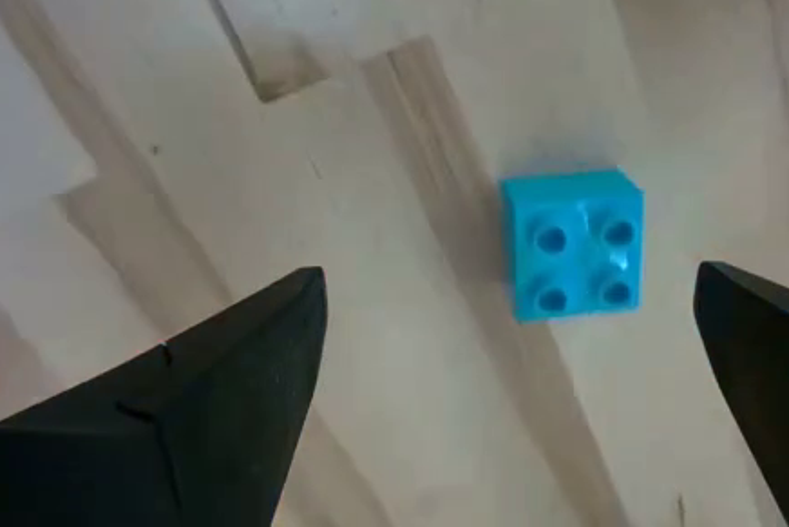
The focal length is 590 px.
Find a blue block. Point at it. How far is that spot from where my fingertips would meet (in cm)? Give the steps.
Where the fingertips would meet: at (526, 298), depth ≈ 10.9 cm
Blue block: at (574, 212), depth ≈ 14.0 cm
Forward = object depth − fingertip depth = 14.0 − 10.9 = 3.1 cm
Right of the fingertips ≈ 1.4 cm
Down from the fingertips ≈ -1.5 cm
Distance = √(forward² + right² + down²) = √(3.1² + 1.4² + (-1.5)²) = 3.7 cm
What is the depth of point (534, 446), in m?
0.186
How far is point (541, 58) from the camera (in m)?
0.145
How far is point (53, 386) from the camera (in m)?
0.161
